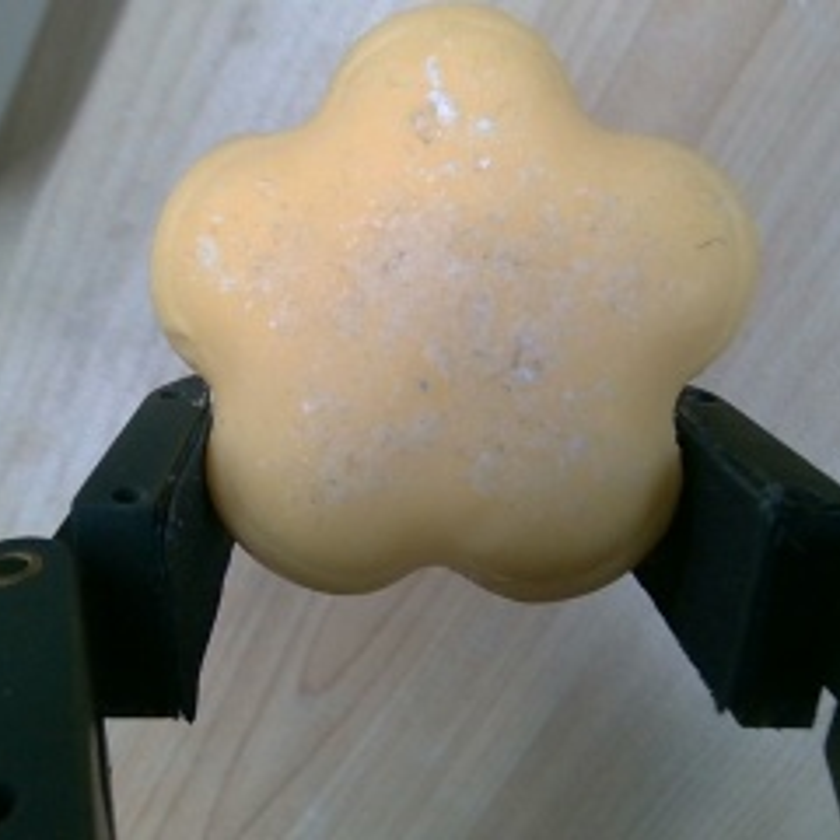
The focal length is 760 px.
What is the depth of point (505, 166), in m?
0.068
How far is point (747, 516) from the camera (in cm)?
7.0
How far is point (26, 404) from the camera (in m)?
0.157
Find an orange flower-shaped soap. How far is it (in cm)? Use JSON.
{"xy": [456, 267], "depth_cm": 6.9}
